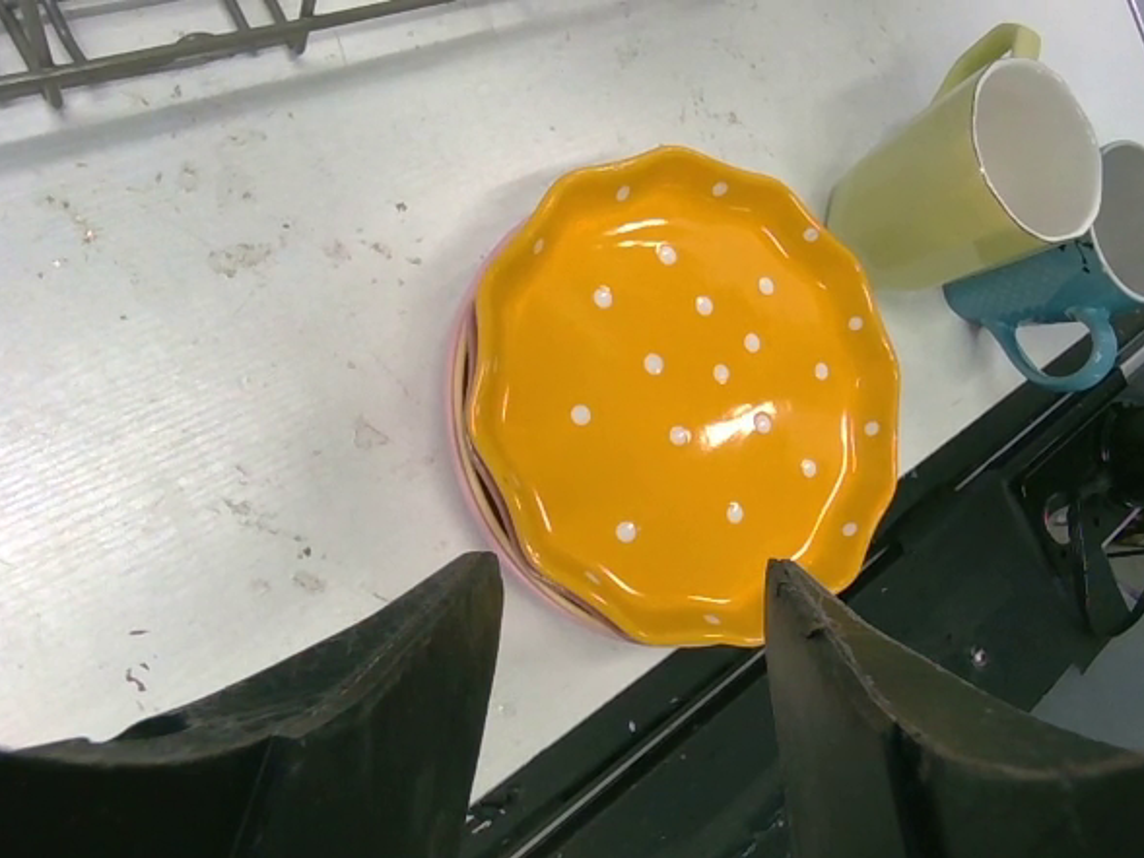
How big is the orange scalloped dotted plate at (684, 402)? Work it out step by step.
Actual size ≈ 19.3 cm
Opposite edges: (678, 645), (689, 150)
Apparent size = sqrt((689 - 678)^2 + (645 - 150)^2) = 495 px
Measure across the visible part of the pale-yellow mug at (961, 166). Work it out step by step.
Actual size ≈ 8.0 cm
Opposite edges: (920, 115), (1031, 252)
Apparent size = sqrt((1031 - 920)^2 + (252 - 115)^2) = 176 px
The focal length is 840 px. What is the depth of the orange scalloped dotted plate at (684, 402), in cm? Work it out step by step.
Distance from the camera = focal length * actual size / apparent size = 840 * 19.3 / 495 = 32.8 cm
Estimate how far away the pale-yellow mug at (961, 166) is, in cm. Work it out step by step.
Distance from the camera = focal length * actual size / apparent size = 840 * 8.0 / 176 = 38.2 cm
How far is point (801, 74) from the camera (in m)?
0.449
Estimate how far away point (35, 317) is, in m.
0.277
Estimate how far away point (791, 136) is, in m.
0.442
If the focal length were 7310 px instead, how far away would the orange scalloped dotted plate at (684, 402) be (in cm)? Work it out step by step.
Distance from the camera = focal length * actual size / apparent size = 7310 * 19.3 / 495 = 285.0 cm
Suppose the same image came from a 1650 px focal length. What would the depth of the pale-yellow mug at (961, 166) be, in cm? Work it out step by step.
Distance from the camera = focal length * actual size / apparent size = 1650 * 8.0 / 176 = 75.0 cm
